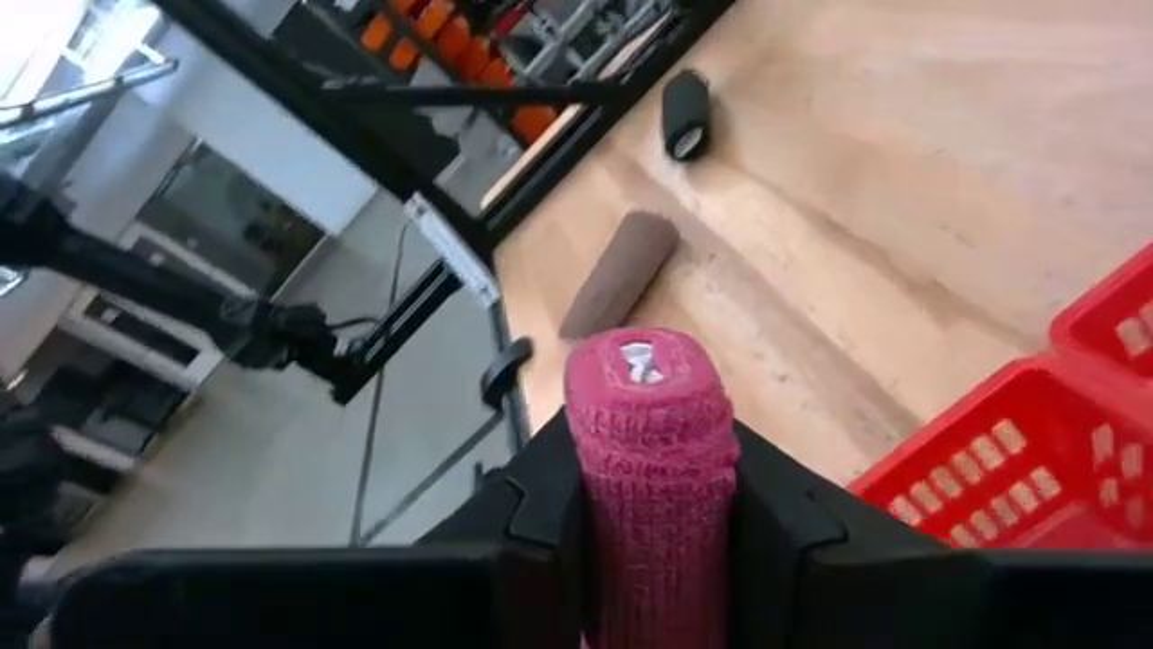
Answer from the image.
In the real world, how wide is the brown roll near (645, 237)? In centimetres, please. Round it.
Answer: 4 centimetres.
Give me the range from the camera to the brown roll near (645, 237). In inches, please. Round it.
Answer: 16 inches.
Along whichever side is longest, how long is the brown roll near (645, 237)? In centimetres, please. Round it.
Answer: 10 centimetres.
